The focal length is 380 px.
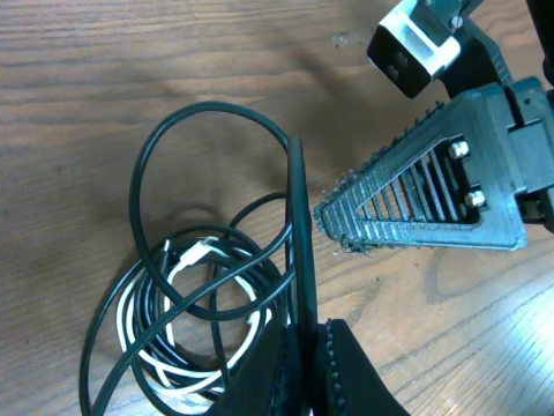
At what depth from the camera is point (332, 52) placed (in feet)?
1.20

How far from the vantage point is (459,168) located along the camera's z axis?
0.473 feet

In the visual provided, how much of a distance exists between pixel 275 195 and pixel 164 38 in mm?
154

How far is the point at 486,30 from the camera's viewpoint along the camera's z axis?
1.529 ft

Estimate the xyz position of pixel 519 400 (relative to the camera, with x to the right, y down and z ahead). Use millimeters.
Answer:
(219, 174, 317)

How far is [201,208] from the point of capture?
27.6cm

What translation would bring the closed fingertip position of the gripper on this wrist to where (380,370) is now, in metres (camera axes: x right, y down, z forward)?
(0.073, 0.092, 0.188)

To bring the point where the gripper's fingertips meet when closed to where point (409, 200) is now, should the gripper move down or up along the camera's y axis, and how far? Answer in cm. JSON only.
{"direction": "up", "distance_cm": 3.7}

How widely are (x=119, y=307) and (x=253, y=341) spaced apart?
0.09 metres

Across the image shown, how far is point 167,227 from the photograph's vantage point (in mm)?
264

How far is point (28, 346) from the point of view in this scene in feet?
0.72

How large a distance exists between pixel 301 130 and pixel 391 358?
0.20 m

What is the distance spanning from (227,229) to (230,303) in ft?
0.17

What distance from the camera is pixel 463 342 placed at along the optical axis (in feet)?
1.04

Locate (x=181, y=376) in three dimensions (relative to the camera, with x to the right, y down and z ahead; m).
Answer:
(-0.058, 0.104, 0.237)

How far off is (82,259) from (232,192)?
0.353 feet

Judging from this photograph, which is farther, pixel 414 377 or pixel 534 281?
pixel 534 281

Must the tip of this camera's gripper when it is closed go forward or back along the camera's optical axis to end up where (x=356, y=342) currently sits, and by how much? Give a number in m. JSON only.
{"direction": "back", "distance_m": 0.017}

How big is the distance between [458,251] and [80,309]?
31.1 centimetres

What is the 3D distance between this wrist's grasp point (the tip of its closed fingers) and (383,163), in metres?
0.09

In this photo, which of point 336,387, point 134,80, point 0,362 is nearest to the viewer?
point 336,387

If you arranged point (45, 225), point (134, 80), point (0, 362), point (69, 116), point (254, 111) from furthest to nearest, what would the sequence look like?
1. point (254, 111)
2. point (134, 80)
3. point (69, 116)
4. point (45, 225)
5. point (0, 362)

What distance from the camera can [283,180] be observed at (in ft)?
1.00

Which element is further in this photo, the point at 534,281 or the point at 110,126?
the point at 534,281

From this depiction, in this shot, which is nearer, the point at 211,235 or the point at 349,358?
the point at 349,358

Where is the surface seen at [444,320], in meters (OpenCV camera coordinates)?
(0.147, 0.099, 0.316)

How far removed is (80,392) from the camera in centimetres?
22.0
